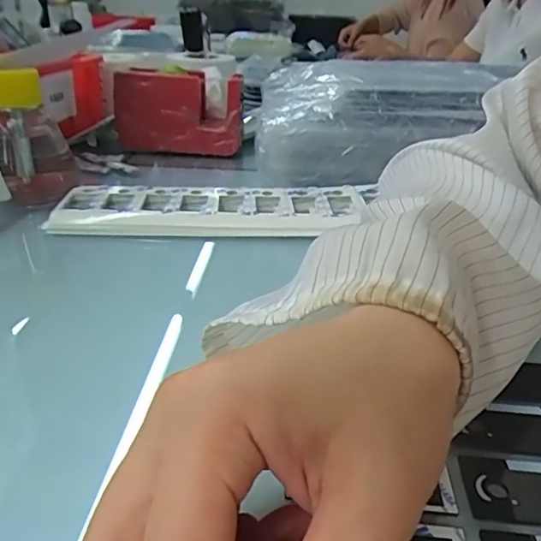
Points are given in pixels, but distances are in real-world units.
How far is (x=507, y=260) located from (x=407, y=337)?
77mm

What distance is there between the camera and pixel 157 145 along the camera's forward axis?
0.565 metres

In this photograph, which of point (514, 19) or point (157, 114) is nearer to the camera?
point (157, 114)

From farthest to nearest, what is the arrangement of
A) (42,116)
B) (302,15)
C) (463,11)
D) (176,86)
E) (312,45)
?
1. (302,15)
2. (312,45)
3. (463,11)
4. (176,86)
5. (42,116)

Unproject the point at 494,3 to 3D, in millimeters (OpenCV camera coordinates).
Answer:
(482, -574, 1161)

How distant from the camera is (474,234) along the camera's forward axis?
7.93 inches

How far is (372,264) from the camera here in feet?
0.583

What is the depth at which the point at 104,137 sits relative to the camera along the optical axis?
23.25 inches

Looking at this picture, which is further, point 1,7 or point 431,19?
point 431,19

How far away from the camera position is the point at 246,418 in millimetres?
126

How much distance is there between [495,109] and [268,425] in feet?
0.954

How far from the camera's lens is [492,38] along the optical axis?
3.794 ft

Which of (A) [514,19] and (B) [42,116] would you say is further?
(A) [514,19]

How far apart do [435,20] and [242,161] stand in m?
1.385

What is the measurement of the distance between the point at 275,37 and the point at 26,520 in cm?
125.3

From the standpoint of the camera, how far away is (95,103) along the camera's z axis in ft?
2.238

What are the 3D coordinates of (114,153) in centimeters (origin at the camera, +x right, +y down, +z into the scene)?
(-15.8, -11.8, 54.5)

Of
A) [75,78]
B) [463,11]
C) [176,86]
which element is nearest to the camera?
[176,86]

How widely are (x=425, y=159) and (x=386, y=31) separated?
5.965ft

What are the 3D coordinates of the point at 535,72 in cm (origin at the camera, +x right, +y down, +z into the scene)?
(14.7, -11.0, 29.9)

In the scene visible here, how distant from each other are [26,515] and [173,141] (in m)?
0.866

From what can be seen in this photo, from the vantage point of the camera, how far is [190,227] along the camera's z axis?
386 mm

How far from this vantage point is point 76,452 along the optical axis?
1.113 metres
